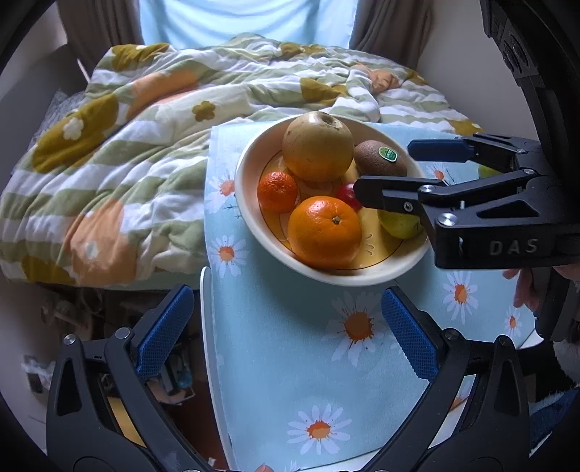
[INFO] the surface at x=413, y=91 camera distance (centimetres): 75
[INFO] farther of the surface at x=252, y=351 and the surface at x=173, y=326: surface at x=252, y=351
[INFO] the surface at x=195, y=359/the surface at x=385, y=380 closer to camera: surface at x=385, y=380
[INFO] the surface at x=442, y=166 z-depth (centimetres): 28
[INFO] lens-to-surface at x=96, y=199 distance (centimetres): 41
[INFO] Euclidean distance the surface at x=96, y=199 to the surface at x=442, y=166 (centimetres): 73
